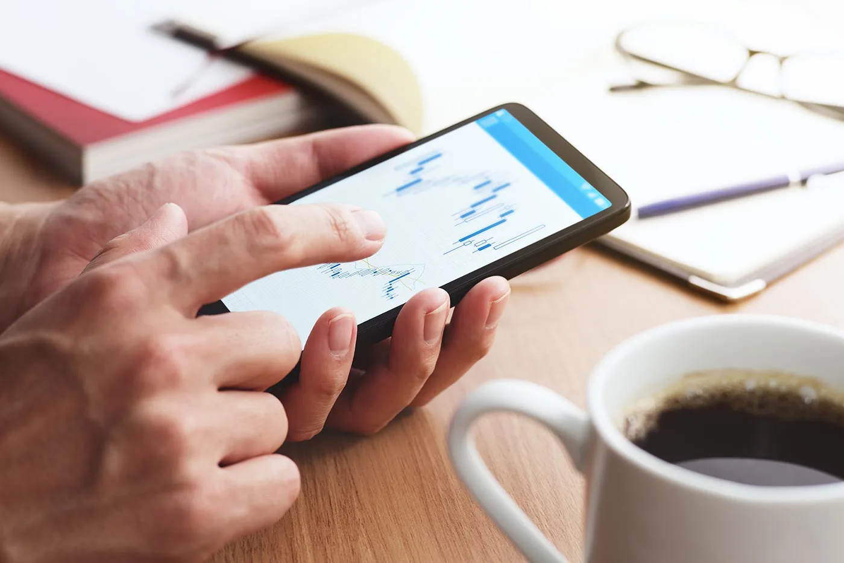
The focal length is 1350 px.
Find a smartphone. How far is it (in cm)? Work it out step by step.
Location: (447, 219)
Endpoints: (200, 313), (588, 161)
Apparent span = √((588 − 200)² + (313 − 161)²) = 417 px
Physical span ≈ 13.5 cm
Distance from the camera = focal length × physical span ÷ apparent span = 1350 × 13.5 ÷ 417 = 43.7 cm
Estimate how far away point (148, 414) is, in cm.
34.7
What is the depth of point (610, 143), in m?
0.538
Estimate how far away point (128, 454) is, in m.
0.350
